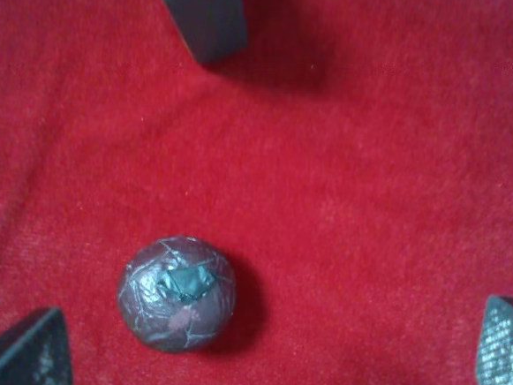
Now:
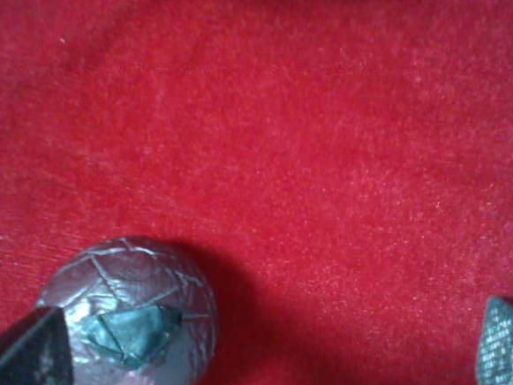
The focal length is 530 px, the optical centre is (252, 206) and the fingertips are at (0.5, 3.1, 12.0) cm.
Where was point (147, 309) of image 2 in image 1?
[196, 267]
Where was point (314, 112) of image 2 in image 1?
[297, 165]
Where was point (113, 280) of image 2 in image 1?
[175, 251]
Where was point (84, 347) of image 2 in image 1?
[157, 290]
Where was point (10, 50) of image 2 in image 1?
[108, 125]
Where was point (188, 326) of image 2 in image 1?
[219, 282]
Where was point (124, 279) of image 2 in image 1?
[182, 251]
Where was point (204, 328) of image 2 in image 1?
[228, 288]
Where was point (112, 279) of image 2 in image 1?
[175, 251]
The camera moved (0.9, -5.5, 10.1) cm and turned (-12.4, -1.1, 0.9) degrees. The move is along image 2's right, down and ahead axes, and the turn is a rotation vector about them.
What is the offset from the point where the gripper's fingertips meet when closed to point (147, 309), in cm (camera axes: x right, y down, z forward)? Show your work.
Same point in image 1: (196, 267)
Lens distortion: small
Corrected for the turn = (196, 267) rotated by (12.4, 1.1, -0.9) degrees = (206, 153)
Parallax in y = 153 − 309 = -156 px
Pixels from centre = 153 − 206 = -53 px
Depth = (focal length × move down − pixels from centre × move ahead) ÷ parallax = (530 × (-5.5) − (-53) × 10.1) ÷ (-156) = (-2915 − (-535.3)) ÷ (-156) = -2379.7 ÷ (-156) = 15.3 cm
Right of the camera = (x − centre x) × depth ÷ focal length = (147 − 252) × 15.3 ÷ 530 = -3.0 cm
Down from the camera = (y − centre y) × depth ÷ focal length = (309 − 206) × 15.3 ÷ 530 = 3.0 cm
Offset = (right, down, depth) − fingertips = (-3.0, 3.0, 15.3) − (0.5, 3.1, 12.0) = (-3.5, -0.1, 3.3) cm
If I closed now, would that point be between the fingertips? no
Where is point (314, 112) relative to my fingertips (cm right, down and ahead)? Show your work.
Same point in image 1: (297, 165)
Lens distortion: small
Corrected for the turn = (297, 165) rotated by (12.4, 1.1, -0.9) degrees = (308, 45)
Parallax in y = 45 − 112 = -67 px
Pixels from centre = 45 − 206 = -161 px
Depth = (focal length × move down − pixels from centre × move ahead) ÷ parallax = (530 × (-5.5) − (-161) × 10.1) ÷ (-67) = (-2915 − (-1626.1)) ÷ (-67) = -1288.9 ÷ (-67) = 19.2 cm
Right of the camera = (x − centre x) × depth ÷ focal length = (314 − 252) × 19.2 ÷ 530 = 2.2 cm
Down from the camera = (y − centre y) × depth ÷ focal length = (112 − 206) × 19.2 ÷ 530 = -3.4 cm
Offset = (right, down, depth) − fingertips = (2.2, -3.4, 19.2) − (0.5, 3.1, 12.0) = (1.7, -6.5, 7.2) cm
If I closed now, would that point be between the fingertips? no
